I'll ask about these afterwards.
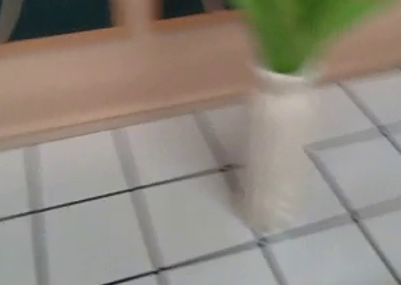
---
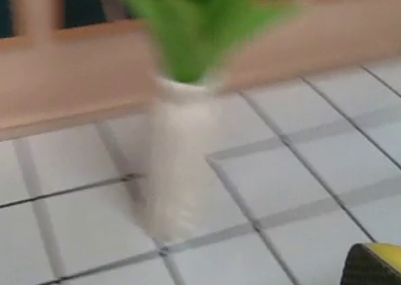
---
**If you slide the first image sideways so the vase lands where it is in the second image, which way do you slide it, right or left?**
left

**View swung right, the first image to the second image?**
yes

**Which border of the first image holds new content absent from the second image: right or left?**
left

